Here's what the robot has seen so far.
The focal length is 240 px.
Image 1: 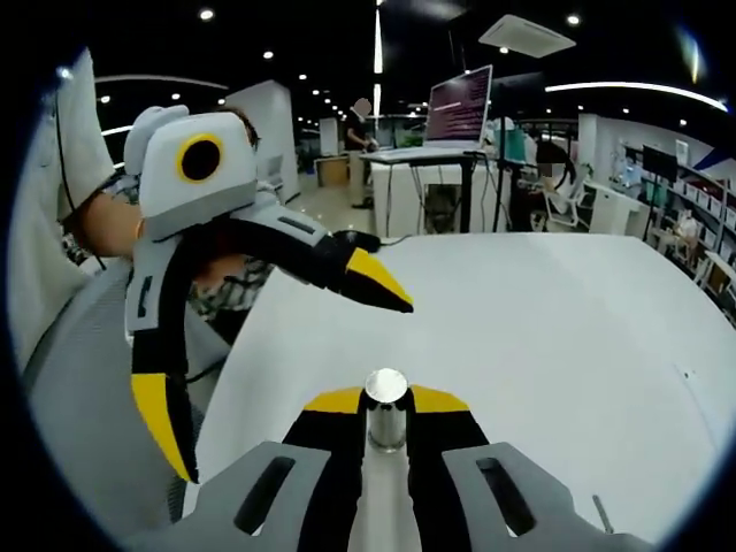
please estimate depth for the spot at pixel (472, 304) 0.292 m.
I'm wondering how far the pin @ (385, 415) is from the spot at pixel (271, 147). 4.247 m.
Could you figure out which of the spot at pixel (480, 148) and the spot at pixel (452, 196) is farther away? The spot at pixel (452, 196).
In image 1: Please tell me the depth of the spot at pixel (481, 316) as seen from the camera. 0.270 m.
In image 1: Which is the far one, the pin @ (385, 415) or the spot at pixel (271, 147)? The spot at pixel (271, 147).
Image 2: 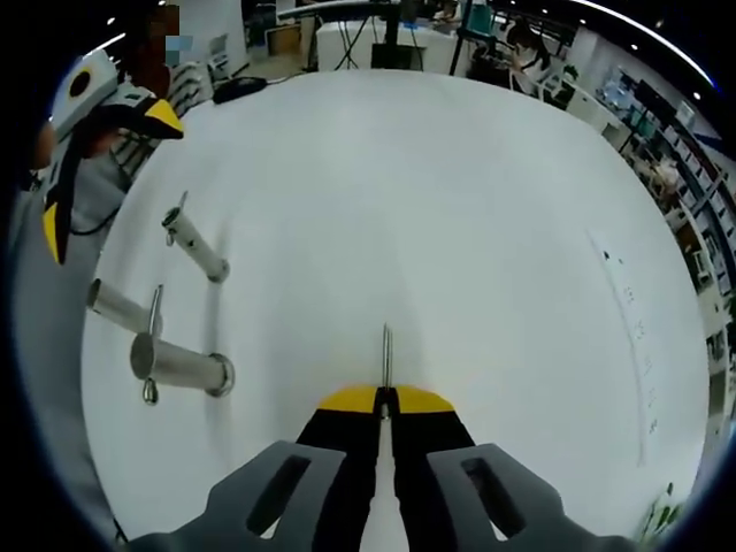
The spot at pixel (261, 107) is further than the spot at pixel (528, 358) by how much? 0.130 m.
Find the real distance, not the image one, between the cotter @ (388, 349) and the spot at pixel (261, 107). 0.369 m.
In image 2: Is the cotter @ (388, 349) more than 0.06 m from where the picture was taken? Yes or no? Yes.
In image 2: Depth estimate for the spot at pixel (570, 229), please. 0.191 m.
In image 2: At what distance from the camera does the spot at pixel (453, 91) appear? 0.325 m.
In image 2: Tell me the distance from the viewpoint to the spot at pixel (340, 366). 0.125 m.
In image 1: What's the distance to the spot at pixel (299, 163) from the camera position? 4.708 m.
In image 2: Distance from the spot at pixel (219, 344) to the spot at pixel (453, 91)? 0.487 m.
